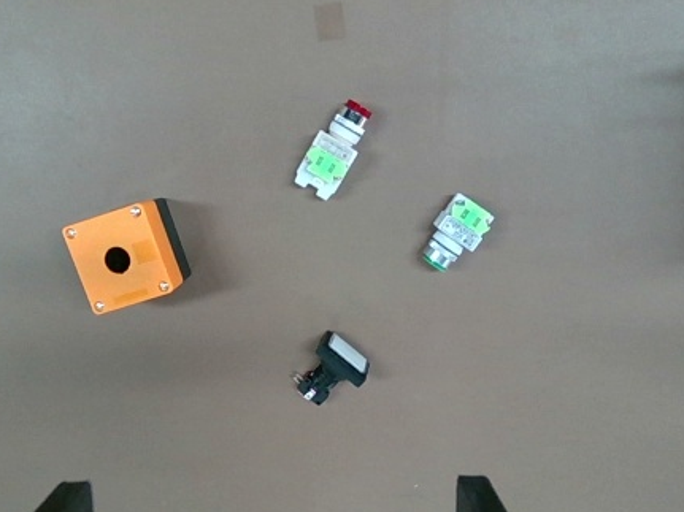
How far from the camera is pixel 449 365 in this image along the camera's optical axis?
56.8 cm

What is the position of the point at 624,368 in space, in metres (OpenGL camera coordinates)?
(0.257, -0.103, -0.568)

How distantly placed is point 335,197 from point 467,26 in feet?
0.59

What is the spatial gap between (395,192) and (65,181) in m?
0.29

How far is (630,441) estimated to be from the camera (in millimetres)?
581

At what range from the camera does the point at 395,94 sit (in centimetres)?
52.5

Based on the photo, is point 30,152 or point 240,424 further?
point 240,424

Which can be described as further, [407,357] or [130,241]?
[407,357]

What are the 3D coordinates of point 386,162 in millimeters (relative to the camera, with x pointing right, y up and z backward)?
(38, 81, -535)

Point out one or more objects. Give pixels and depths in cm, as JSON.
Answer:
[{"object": "red button", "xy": [329, 151], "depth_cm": 51.0}]

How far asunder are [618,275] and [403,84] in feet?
0.83

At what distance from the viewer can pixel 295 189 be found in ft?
1.77

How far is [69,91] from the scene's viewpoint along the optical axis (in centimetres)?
52.4

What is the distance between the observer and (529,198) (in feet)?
1.77

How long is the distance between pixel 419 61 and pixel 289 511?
43.6 centimetres

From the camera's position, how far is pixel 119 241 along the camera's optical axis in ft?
1.58

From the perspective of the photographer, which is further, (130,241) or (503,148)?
(503,148)

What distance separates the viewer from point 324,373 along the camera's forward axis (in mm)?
550
